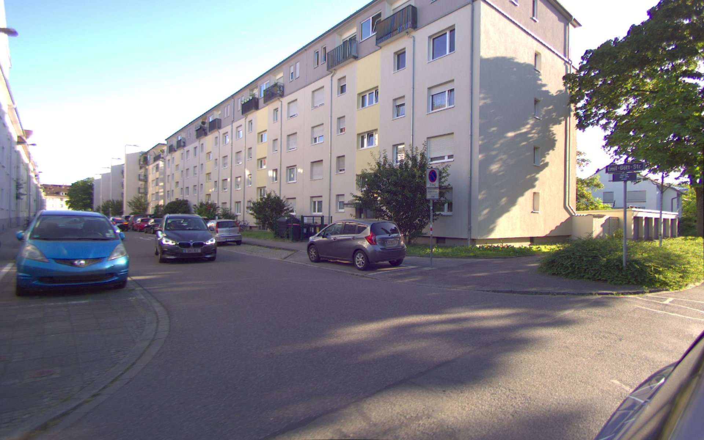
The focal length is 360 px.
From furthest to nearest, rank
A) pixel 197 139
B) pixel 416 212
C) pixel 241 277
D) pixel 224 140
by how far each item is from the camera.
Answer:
pixel 197 139 > pixel 224 140 > pixel 416 212 > pixel 241 277

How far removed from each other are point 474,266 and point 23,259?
1106cm

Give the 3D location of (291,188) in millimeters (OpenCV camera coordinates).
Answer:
(-4850, -2282, 31700)

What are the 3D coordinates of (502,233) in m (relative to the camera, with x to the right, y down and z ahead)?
(8.21, 0.88, 19.19)

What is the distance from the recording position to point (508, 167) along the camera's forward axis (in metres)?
19.5

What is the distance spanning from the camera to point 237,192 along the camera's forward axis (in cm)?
4089

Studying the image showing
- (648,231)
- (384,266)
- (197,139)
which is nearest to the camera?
(384,266)

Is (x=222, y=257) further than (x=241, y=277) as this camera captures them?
Yes

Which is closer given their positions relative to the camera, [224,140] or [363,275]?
[363,275]

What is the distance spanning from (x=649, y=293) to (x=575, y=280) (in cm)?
150

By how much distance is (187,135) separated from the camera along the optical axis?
187ft

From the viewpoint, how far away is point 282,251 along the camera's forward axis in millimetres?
17143

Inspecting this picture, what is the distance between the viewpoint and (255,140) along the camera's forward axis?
123 feet

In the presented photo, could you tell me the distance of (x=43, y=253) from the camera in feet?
20.8

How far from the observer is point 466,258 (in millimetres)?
13547

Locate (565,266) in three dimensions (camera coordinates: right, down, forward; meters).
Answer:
(6.07, 1.36, 10.15)

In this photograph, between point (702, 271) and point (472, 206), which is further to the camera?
point (472, 206)

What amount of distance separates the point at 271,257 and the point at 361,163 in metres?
11.7

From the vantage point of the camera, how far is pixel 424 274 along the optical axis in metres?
10.2

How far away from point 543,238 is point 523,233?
3.09m

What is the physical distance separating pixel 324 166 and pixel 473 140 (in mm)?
12660

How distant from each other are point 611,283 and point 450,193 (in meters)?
10.8

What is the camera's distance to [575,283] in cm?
887
